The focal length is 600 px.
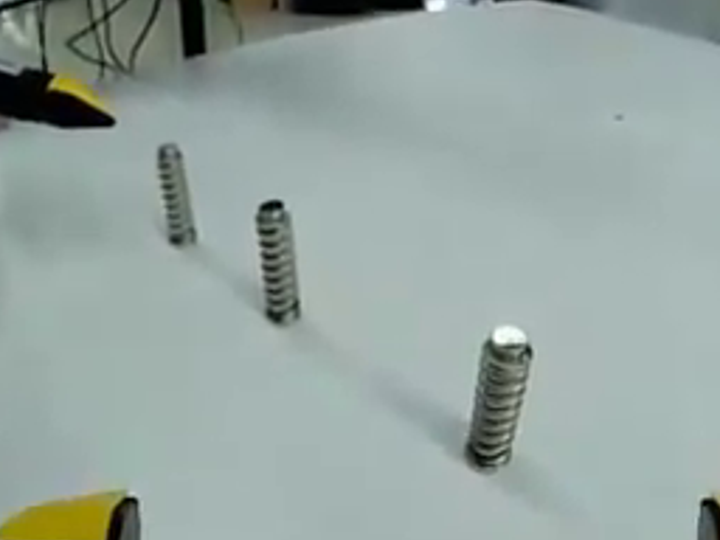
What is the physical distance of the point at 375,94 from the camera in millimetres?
568

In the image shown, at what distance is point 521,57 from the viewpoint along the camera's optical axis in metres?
0.707

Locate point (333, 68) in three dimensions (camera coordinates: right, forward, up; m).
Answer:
(-0.032, 0.654, 0.229)

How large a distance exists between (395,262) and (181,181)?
0.414ft

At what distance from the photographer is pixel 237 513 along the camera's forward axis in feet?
0.616

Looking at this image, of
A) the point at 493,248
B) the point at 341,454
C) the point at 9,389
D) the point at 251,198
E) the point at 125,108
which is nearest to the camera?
the point at 341,454

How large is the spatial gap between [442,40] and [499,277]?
589 millimetres

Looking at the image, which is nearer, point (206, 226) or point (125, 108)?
point (206, 226)

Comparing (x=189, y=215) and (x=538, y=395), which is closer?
(x=538, y=395)

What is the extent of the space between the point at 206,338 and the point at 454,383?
113 mm

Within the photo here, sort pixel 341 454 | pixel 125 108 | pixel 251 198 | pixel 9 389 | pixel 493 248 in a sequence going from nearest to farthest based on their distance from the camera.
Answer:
pixel 341 454 → pixel 9 389 → pixel 493 248 → pixel 251 198 → pixel 125 108

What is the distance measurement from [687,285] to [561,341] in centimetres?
9.5

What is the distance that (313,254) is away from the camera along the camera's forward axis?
32.4 cm

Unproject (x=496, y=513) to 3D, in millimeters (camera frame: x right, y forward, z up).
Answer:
(45, 184, -82)

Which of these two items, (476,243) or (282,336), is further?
(476,243)

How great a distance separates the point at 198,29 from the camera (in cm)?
80.6

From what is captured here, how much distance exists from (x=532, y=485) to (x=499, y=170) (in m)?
0.266

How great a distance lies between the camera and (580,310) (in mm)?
275

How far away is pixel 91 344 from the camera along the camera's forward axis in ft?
0.859

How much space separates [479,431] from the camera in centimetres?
19.9

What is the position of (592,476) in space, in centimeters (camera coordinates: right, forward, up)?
(8.2, 19.4, -7.5)

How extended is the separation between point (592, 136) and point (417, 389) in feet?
1.115

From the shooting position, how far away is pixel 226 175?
415 millimetres
